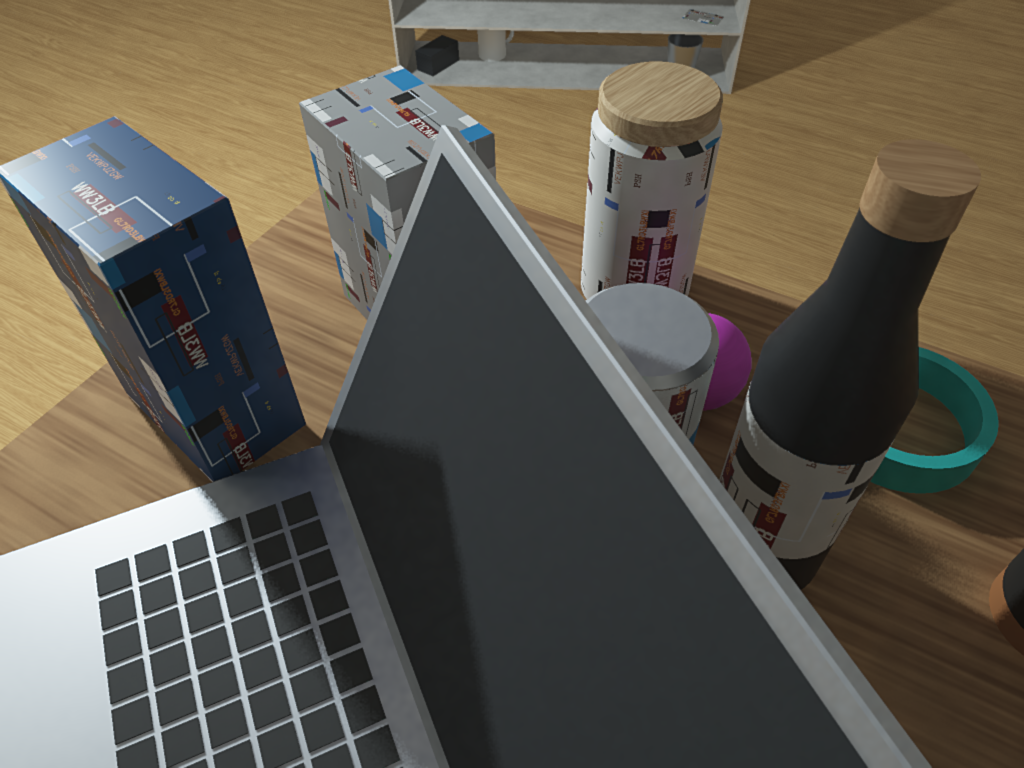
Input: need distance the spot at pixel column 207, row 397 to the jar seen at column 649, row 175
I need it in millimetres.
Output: 261 mm
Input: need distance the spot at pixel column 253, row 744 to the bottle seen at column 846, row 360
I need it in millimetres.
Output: 290 mm
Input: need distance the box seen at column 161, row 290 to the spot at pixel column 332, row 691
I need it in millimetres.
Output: 195 mm
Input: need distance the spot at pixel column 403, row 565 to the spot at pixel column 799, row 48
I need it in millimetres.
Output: 2131 mm
